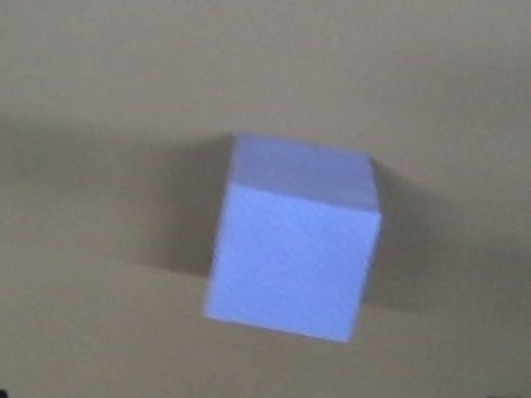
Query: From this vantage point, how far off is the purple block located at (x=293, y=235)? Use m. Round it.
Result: 0.31
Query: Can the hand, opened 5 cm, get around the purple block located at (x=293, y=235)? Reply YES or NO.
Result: NO
